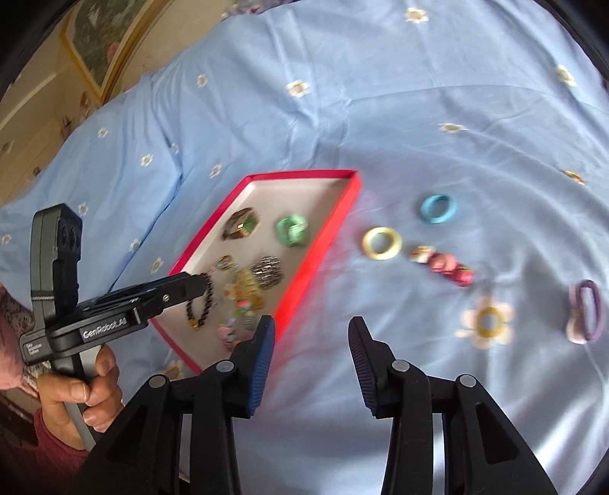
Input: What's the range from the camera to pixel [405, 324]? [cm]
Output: 16.3
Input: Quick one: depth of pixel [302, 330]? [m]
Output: 0.198
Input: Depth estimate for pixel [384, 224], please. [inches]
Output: 9.4
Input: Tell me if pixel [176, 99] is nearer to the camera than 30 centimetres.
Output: No.
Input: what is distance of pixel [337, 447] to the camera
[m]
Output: 0.120
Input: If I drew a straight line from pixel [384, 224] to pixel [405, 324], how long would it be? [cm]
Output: 11.6
